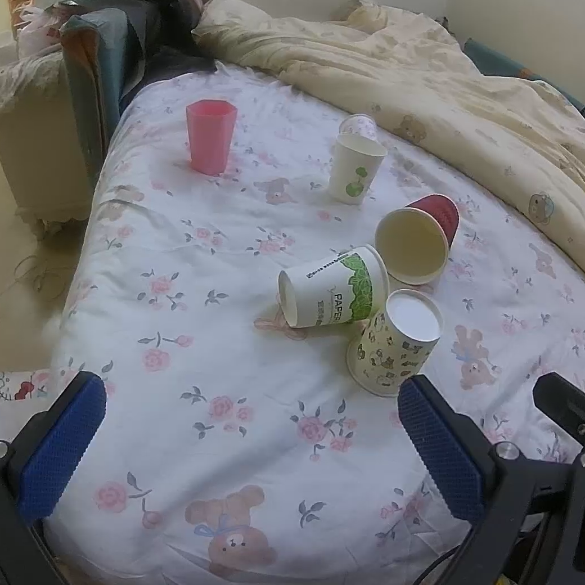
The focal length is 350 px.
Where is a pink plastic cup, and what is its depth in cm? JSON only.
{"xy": [209, 117], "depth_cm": 40.0}
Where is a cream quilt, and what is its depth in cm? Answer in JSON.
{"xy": [390, 64], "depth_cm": 77.8}
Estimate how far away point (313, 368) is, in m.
0.275
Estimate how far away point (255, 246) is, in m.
0.370
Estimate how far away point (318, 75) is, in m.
0.675
